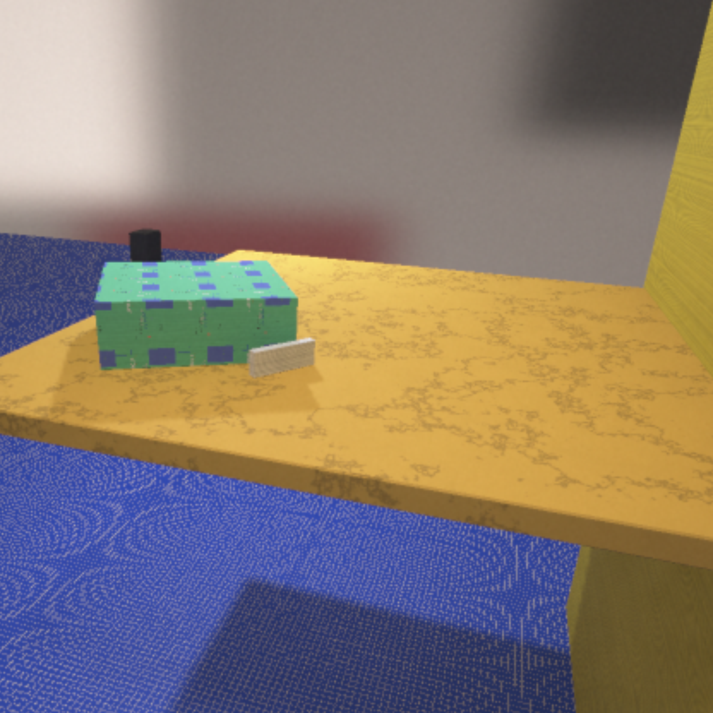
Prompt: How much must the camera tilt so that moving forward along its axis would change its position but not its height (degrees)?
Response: 19 degrees

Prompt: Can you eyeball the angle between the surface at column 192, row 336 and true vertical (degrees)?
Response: 0 degrees

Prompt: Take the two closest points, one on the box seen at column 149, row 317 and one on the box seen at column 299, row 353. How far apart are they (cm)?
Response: 1.0 cm

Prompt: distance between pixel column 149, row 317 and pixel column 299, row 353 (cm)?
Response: 18.8 cm

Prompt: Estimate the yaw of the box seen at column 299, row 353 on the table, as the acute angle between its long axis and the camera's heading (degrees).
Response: 48 degrees

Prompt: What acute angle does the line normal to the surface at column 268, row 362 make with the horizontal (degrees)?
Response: 0 degrees

